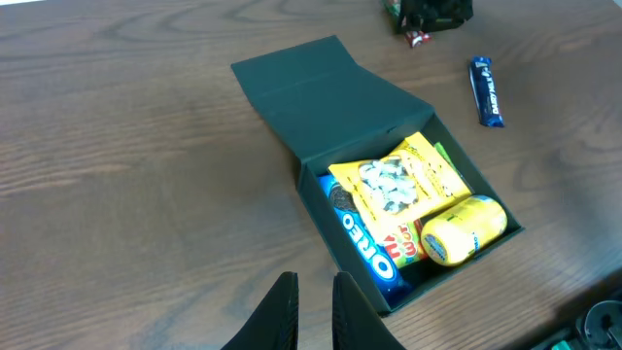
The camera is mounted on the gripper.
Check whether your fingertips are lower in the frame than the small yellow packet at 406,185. Yes.
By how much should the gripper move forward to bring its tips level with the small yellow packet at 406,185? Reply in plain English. The fingertips would draw level with the small yellow packet at 406,185 after a forward move of 28.6 cm.
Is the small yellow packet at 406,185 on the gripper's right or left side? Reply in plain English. With the gripper as reference, the small yellow packet at 406,185 sits to the right.
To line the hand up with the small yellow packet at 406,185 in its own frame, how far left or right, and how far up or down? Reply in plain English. Aligning the claw with the small yellow packet at 406,185 in the gripper frame takes 11.9 cm right and 11.6 cm down.
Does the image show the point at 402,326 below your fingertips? Yes.
